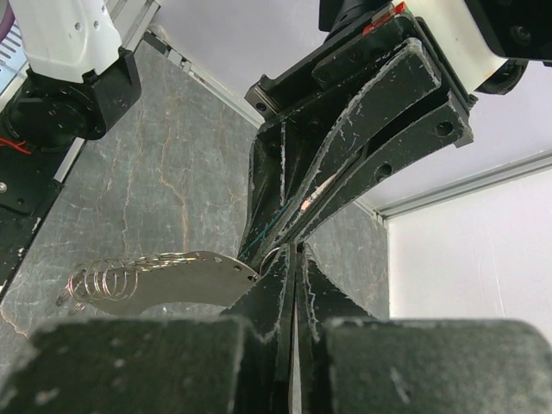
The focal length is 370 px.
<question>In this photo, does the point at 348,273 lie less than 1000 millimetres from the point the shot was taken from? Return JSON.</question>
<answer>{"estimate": true}</answer>
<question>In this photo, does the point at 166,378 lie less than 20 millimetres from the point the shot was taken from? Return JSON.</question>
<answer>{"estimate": false}</answer>
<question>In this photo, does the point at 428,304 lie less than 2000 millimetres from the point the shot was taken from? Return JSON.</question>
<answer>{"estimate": true}</answer>
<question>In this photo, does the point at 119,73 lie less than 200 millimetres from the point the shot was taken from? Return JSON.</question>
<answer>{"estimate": false}</answer>
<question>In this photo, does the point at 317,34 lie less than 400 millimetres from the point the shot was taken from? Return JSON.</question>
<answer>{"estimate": false}</answer>
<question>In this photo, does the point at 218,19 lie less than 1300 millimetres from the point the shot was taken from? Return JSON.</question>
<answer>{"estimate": true}</answer>
